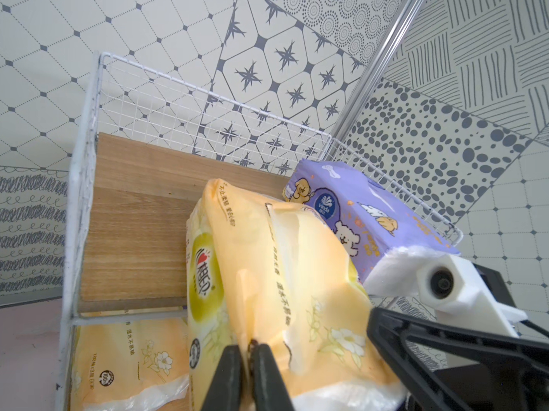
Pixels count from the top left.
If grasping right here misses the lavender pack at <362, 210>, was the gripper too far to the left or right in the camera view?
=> left
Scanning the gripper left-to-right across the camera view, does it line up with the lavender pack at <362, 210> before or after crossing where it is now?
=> after
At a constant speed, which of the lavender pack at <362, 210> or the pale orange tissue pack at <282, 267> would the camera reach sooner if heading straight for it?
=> the pale orange tissue pack
